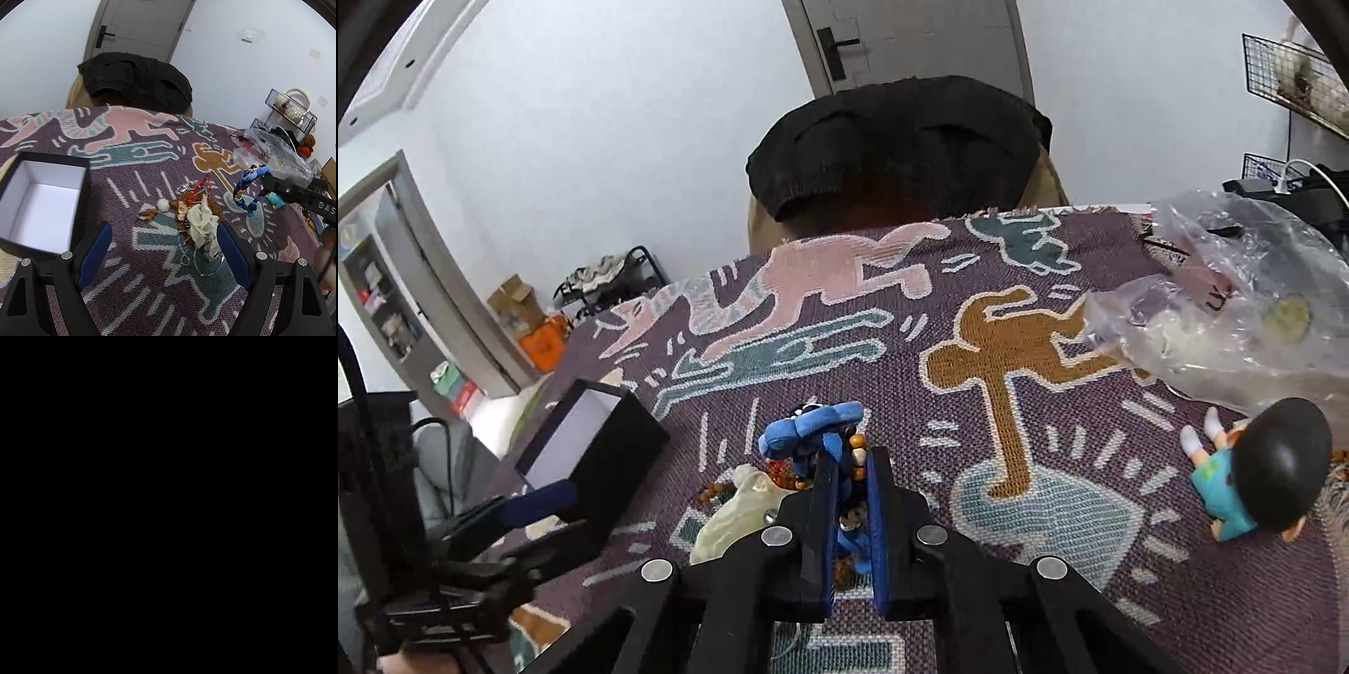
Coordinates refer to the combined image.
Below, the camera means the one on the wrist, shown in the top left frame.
The actual distance between pixel [229, 173] and the patterned blanket @ [136, 166] is close to 219 mm.
From the viewpoint of this photo, the patterned blanket @ [136, 166] is 271 mm away.
The range from the camera to the black box @ [33, 196] is 155 mm.
